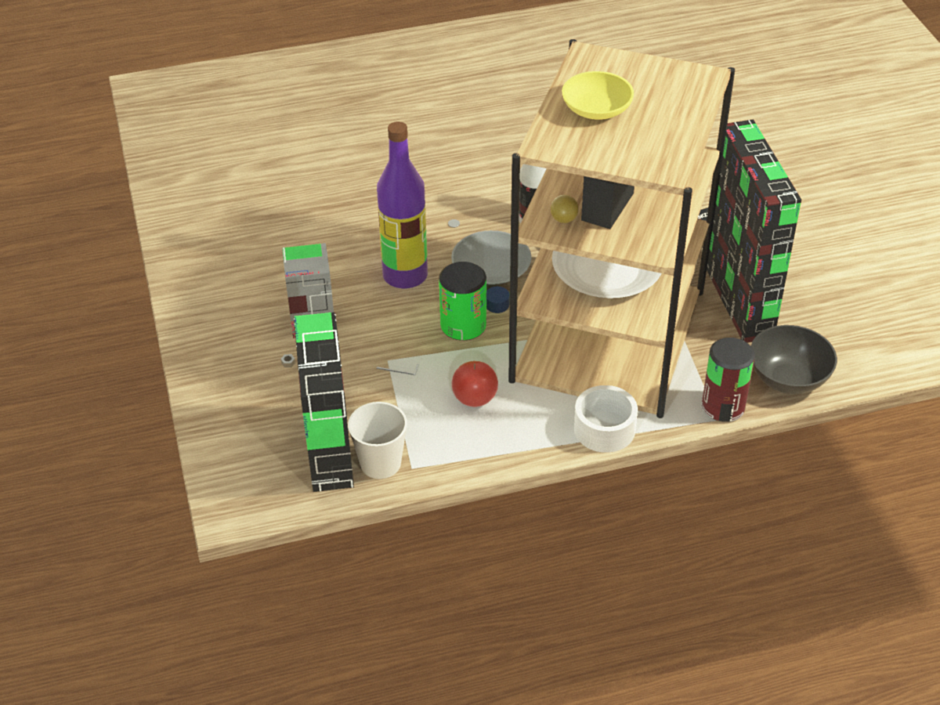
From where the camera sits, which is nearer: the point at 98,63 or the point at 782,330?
the point at 782,330

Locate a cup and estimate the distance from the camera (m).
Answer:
[378,438], 2.192 m

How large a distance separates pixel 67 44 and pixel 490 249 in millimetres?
2580

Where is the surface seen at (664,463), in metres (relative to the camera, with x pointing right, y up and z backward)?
(0.446, -0.254, -3.397)

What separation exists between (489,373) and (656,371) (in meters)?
0.267

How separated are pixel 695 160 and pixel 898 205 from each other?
76.1cm

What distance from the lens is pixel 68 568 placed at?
10.509 ft

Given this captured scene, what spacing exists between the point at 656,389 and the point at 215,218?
0.846 m

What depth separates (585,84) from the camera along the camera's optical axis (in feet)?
6.825

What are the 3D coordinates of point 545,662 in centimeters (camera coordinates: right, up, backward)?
(15.4, -63.3, -302.8)

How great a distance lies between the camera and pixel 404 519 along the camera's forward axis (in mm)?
3289

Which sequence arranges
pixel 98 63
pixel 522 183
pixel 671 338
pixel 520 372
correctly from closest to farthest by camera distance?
pixel 671 338
pixel 520 372
pixel 522 183
pixel 98 63

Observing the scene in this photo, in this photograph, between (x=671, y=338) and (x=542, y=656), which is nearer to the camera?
(x=671, y=338)

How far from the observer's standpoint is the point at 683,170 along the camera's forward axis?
196.4cm

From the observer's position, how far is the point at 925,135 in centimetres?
273.1

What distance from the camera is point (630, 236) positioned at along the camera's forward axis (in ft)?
6.850

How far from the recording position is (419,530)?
3267mm

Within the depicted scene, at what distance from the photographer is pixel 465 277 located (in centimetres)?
230.8

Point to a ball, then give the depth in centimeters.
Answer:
[564,208], 208.1 centimeters
